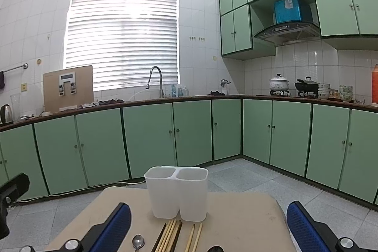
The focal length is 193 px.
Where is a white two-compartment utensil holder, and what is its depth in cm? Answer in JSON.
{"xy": [177, 192], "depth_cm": 43.9}
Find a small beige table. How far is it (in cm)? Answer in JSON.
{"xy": [256, 248], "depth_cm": 35.9}
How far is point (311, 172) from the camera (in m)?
1.57
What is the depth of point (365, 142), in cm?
108.4
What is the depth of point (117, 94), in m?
1.97
